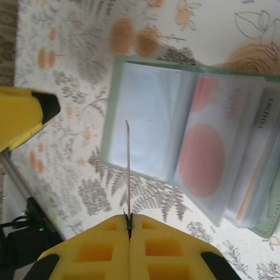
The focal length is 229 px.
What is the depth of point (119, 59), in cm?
20.5
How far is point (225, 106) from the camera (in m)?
0.145
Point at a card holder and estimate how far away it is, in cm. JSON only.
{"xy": [201, 146], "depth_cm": 16.6}
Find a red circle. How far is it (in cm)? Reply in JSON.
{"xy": [202, 160], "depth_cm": 16.3}
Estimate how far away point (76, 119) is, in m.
0.331
